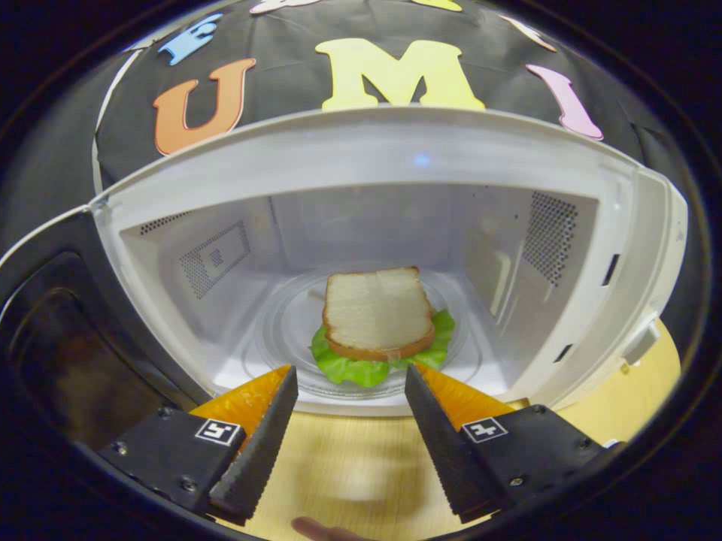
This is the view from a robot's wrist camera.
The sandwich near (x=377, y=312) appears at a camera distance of 9.4in.
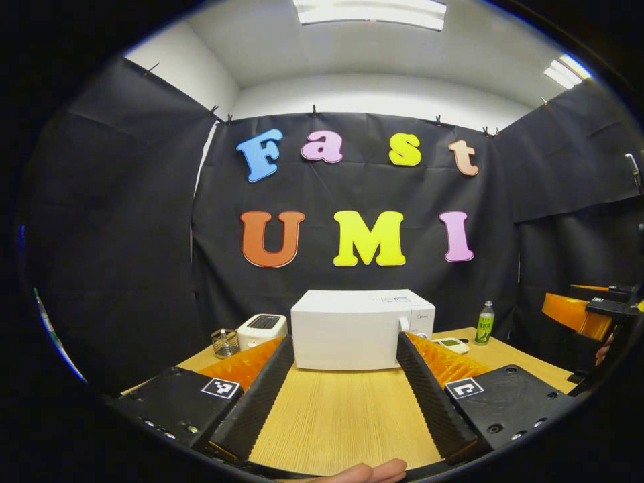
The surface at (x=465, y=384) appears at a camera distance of 2.1in.
